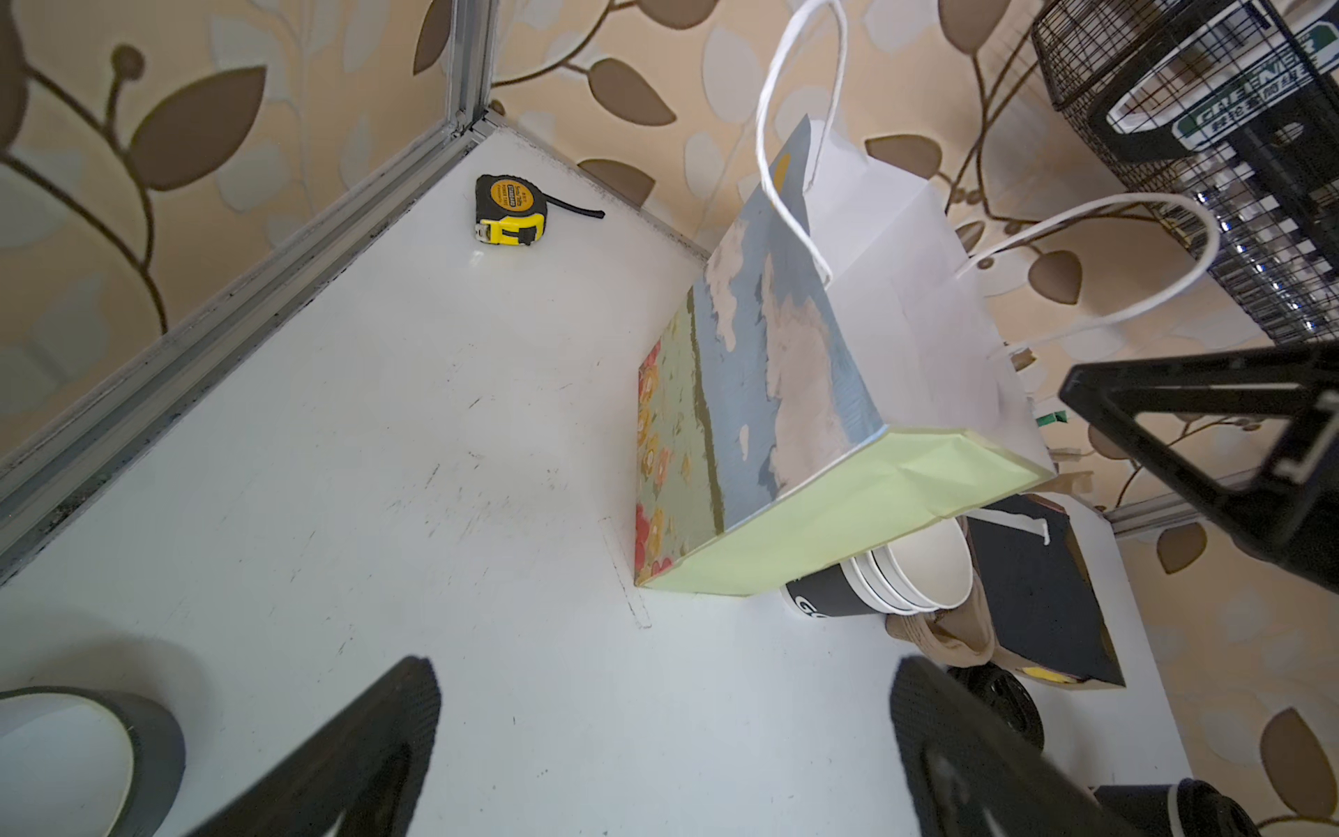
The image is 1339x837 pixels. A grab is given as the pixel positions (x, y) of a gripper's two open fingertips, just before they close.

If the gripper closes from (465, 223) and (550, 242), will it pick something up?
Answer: Yes

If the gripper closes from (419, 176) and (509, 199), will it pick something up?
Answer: No

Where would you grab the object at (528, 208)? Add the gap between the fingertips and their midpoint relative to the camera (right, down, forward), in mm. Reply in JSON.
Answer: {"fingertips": [[464, 210], [550, 230]], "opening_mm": 86, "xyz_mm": [-164, -191, 485]}

